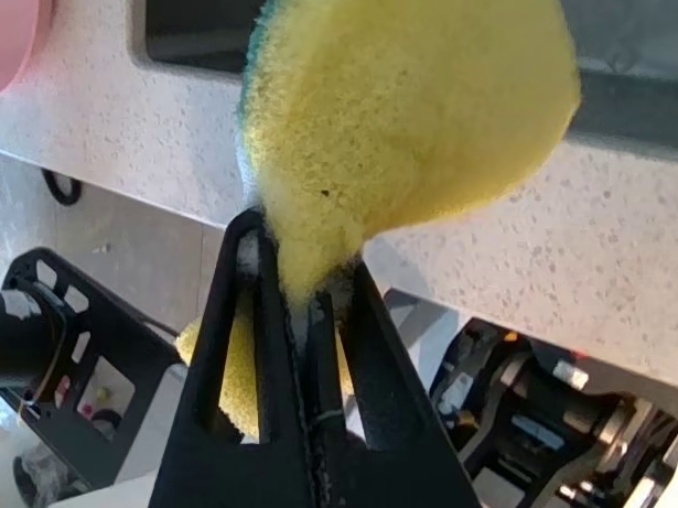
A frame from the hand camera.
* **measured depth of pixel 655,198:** 33.3 centimetres
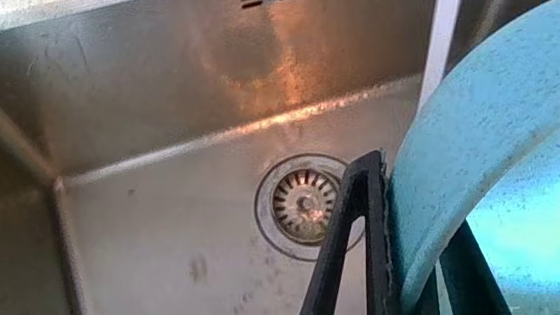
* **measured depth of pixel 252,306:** 54.1 centimetres
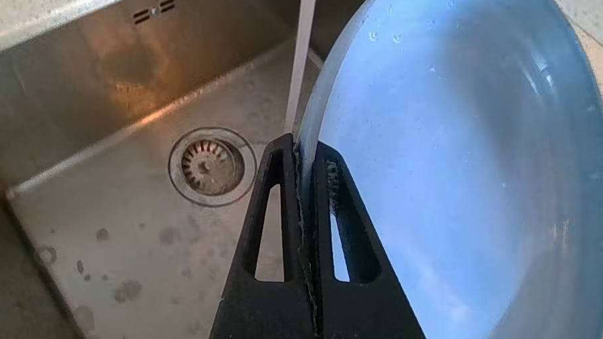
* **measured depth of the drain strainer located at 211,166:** 59.4 centimetres
